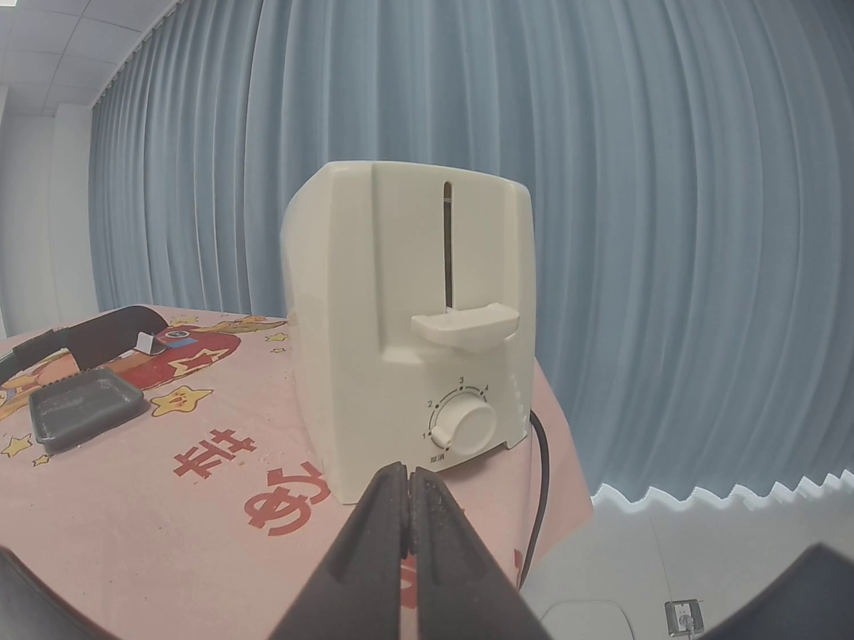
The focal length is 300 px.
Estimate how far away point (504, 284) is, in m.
0.151
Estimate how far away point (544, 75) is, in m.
0.692
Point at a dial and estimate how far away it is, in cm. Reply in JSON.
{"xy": [463, 428], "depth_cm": 13.2}
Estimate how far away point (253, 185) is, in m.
1.092
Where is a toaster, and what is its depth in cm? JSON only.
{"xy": [405, 263], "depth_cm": 12.4}
